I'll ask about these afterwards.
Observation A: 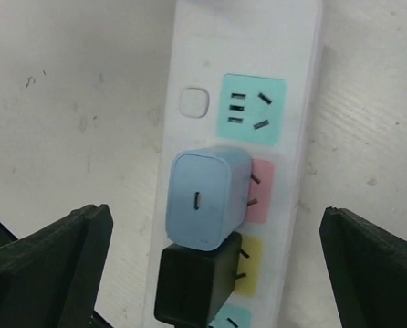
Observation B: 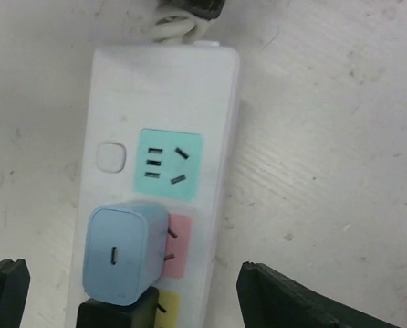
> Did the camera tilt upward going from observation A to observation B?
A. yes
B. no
A
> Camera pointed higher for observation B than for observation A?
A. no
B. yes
B
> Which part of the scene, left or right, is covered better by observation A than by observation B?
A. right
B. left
B
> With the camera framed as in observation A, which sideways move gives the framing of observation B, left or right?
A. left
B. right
B
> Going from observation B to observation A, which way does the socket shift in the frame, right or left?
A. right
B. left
A
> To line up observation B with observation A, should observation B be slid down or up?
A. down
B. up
B
